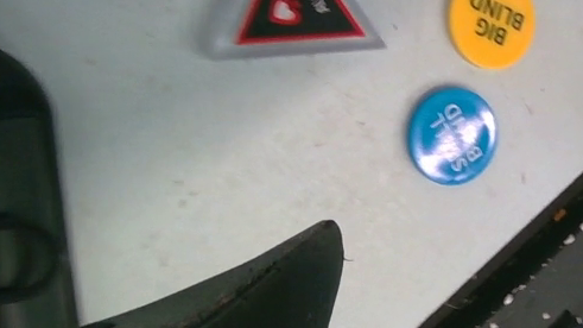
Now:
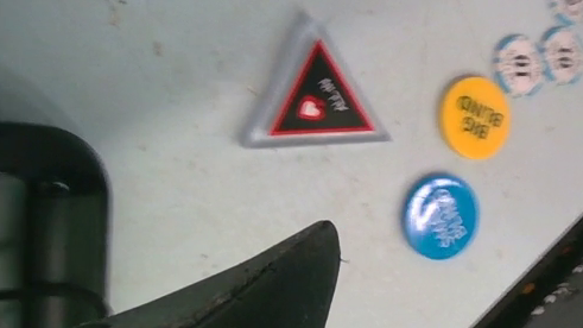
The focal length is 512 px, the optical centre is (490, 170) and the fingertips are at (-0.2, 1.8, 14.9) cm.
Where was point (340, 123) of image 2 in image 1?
[323, 28]
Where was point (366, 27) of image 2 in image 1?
out of view
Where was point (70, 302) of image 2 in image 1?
[19, 237]
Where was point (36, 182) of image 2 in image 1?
out of view
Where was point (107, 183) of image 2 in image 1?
[50, 104]
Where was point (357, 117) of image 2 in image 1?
[344, 20]
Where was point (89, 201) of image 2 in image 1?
[25, 123]
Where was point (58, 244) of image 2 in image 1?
out of view
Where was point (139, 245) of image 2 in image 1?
[100, 173]
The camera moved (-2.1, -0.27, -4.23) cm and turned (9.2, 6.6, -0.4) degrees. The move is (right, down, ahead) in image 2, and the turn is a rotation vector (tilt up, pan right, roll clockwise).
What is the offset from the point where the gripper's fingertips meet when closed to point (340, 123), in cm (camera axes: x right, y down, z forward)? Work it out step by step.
Match in image 1: (323, 28)
Lens distortion: small
With the camera's turn undone = (323, 28) rotated by (-9.2, -6.6, 0.4) degrees = (262, 108)
Parallax in x = 262 - 340 = -78 px
Pixels from centre = 262 - 490 = -228 px
Depth = (focal length × move right - pixels from centre × move ahead) / parallax = (512 × (-2.1) - (-228) × (-4.23)) / (-78) = (-1075.2 - 964.44) / (-78) = -2039.64 / (-78) = 26.1 cm
Right of the camera = (x - centre x) × depth / focal length = (340 - 490) × 26.1 / 512 = -7.6 cm
Down from the camera = (y - centre y) × depth / focal length = (123 - 170) × 26.1 / 512 = -2.4 cm
From the fingertips = (right, down, depth) - fingertips = (-7.6, -2.4, 26.1) - (-0.2, 1.8, 14.9) = (-7.4, -4.2, 11.2) cm
Between the fingers? no
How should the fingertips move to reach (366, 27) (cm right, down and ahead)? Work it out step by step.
Match in image 1: out of view, so can't triangulate
Depth by eye ≈ 27.1 cm
Right of the camera = (x - centre x) × depth / focal length = (366 - 490) × 27.1 / 512 = -6.6 cm
Down from the camera = (y - centre y) × depth / focal length = (27 - 170) × 27.1 / 512 = -7.6 cm
From the fingertips = (right, down, depth) - fingertips = (-6.6, -7.6, 27.1) - (-0.2, 1.8, 14.9) = (-6.4, -9.4, 12.2) cm
Between the fingers? no
